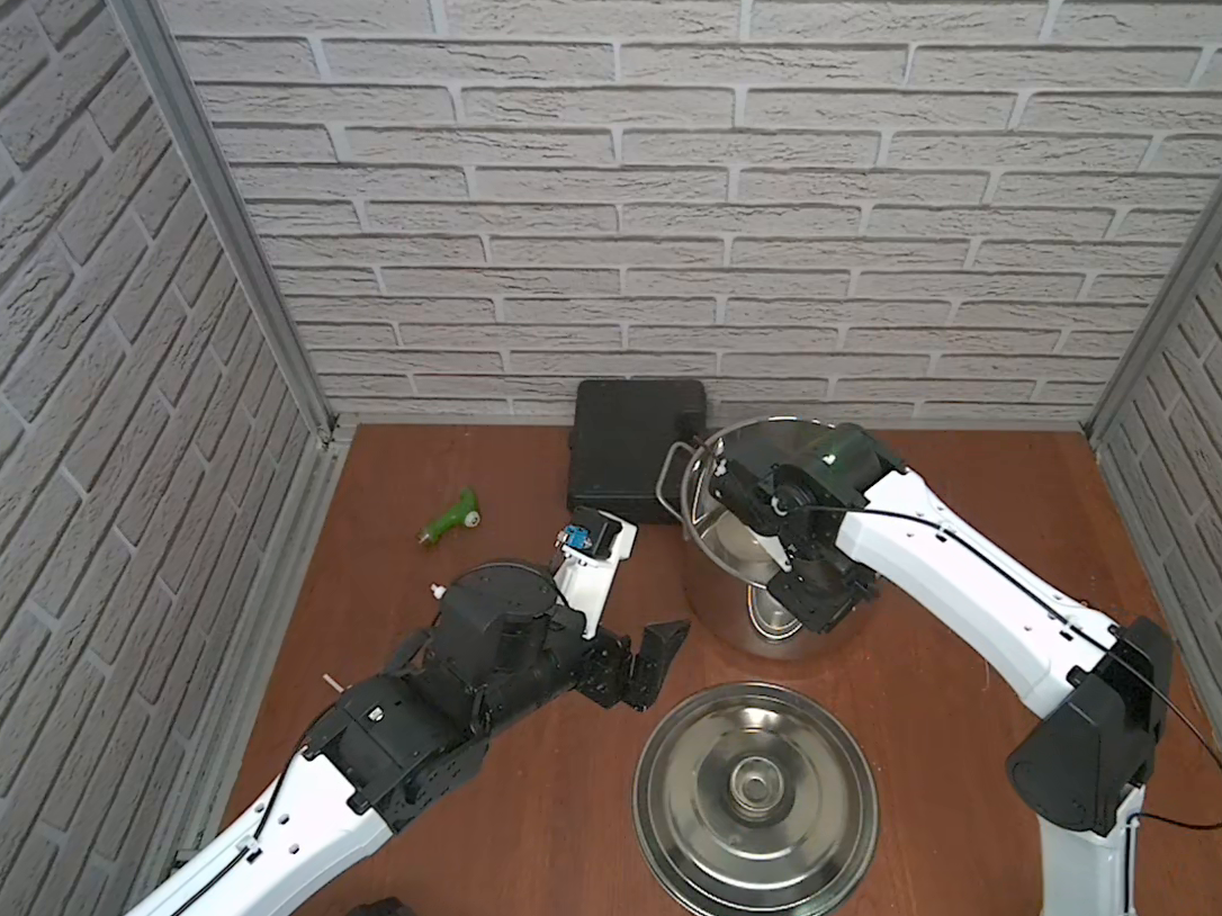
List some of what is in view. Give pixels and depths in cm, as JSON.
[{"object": "stainless steel pot lid", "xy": [757, 802], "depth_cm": 85.8}, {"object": "green plastic tap fitting", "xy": [464, 511], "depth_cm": 109.3}, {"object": "black plastic tool case", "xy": [622, 429], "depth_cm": 116.0}]
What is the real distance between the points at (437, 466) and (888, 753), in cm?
71.7
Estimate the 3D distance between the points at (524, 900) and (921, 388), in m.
0.87
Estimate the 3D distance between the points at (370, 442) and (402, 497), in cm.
13.0
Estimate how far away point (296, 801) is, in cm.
46.5
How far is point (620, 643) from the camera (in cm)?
59.9
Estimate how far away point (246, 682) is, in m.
0.98
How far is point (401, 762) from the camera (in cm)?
47.8
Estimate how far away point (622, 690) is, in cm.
61.9
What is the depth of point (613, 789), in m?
0.88
